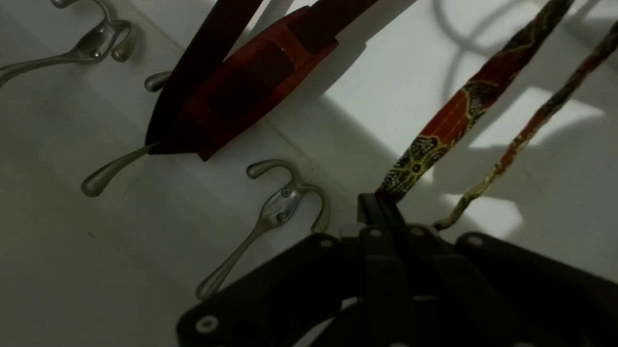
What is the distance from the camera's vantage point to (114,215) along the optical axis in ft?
0.852

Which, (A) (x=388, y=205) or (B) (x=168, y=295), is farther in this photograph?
(B) (x=168, y=295)

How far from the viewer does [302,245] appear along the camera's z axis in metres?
0.118

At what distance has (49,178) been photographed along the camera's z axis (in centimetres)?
25.5

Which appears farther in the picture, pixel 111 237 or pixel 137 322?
pixel 111 237

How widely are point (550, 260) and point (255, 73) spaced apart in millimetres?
189

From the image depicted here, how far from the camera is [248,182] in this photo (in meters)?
0.264

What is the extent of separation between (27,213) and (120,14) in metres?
0.157

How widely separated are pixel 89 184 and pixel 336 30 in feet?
0.594

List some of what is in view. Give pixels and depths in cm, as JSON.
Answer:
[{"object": "bare metal hook", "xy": [283, 207], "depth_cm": 25.4}]

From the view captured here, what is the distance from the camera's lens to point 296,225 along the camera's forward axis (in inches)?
10.22

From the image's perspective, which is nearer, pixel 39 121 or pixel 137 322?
pixel 137 322

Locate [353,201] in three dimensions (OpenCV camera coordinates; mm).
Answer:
(32, 19, 270)

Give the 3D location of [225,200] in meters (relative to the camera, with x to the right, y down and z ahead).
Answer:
(-0.064, 0.018, 0.264)

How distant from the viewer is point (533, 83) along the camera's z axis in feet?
0.914

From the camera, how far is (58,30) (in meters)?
0.268

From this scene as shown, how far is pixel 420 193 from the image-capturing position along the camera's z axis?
0.276 meters

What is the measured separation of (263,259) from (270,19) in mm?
187
